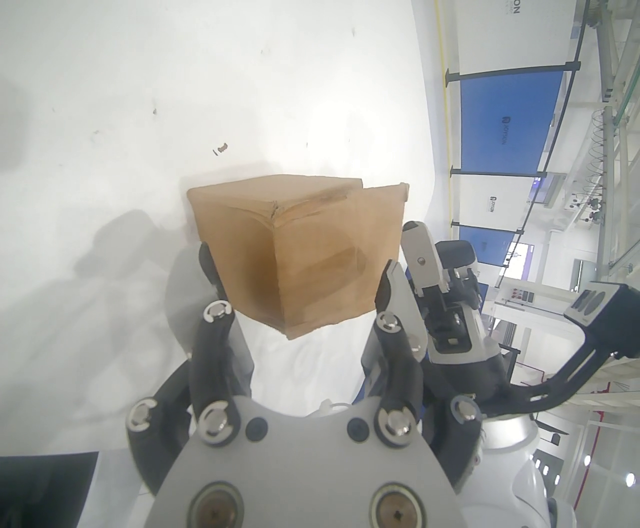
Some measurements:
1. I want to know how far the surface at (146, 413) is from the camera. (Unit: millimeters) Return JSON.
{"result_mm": 68}
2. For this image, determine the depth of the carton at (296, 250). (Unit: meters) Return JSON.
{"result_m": 0.113}
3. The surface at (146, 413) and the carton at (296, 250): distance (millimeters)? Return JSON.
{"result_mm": 80}
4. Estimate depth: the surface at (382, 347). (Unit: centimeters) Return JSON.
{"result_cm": 8.4}
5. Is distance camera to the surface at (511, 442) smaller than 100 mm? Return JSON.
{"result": false}
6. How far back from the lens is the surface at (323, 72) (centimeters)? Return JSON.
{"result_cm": 22.1}
